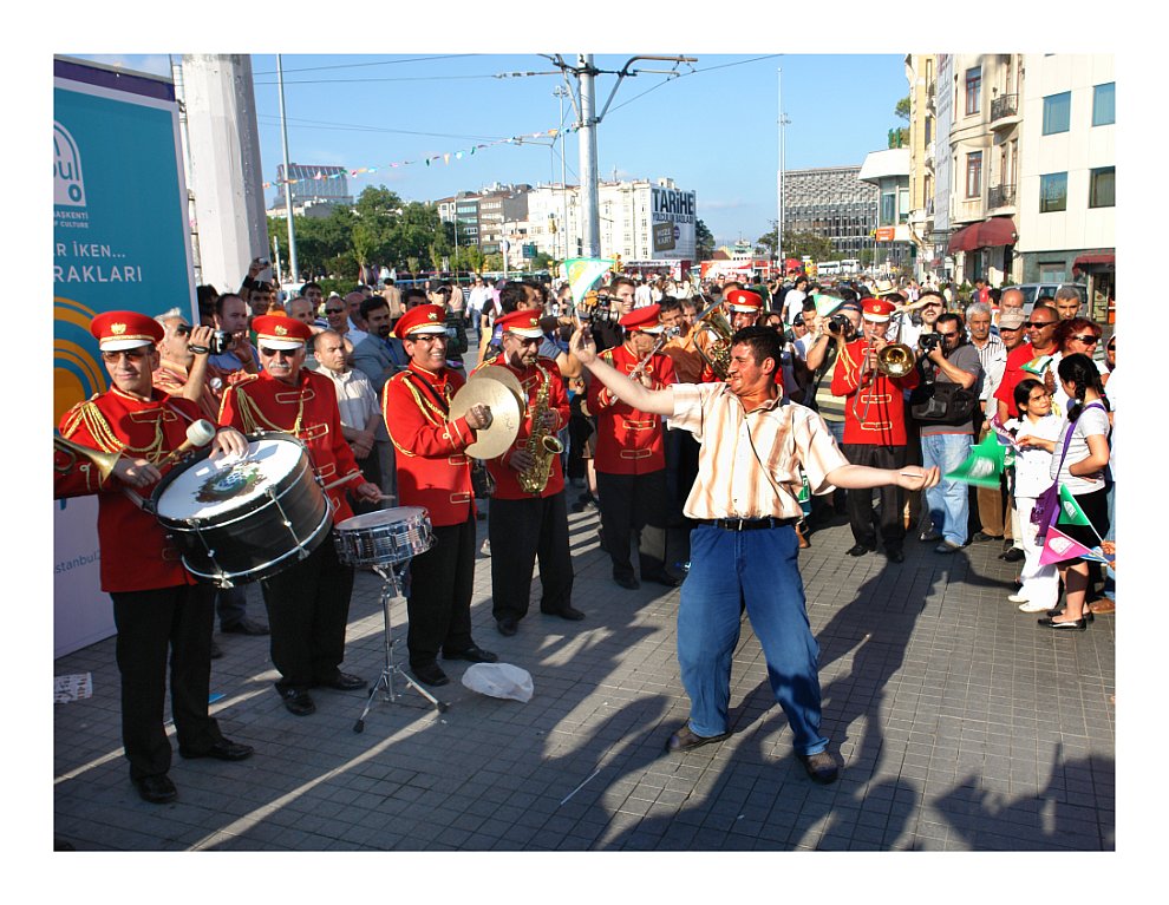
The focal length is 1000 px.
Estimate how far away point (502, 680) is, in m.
5.375
